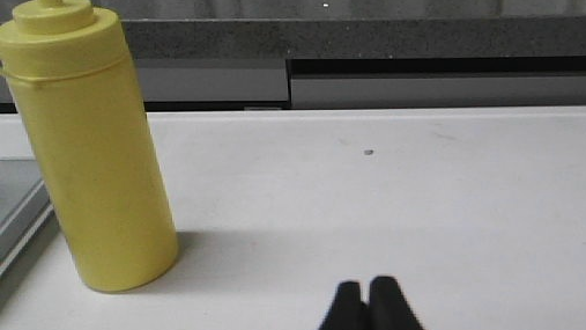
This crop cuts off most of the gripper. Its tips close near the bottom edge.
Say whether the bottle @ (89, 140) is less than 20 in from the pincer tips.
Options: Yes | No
Yes

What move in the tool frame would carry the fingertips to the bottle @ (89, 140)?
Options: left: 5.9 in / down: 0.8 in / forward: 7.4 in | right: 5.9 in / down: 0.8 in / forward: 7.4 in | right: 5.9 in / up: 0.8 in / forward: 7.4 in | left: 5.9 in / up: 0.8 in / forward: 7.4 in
left: 5.9 in / down: 0.8 in / forward: 7.4 in

